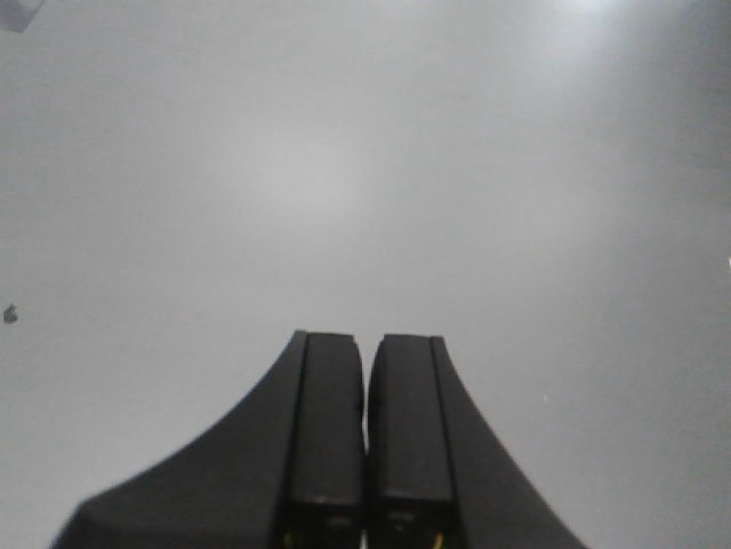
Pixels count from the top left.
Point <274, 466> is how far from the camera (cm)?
Approximately 7.1 centimetres.

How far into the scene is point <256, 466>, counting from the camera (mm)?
Approximately 71 millimetres.

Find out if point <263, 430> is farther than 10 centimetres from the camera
No.

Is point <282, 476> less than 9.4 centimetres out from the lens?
Yes.

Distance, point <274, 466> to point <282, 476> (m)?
Approximately 0.002 metres.

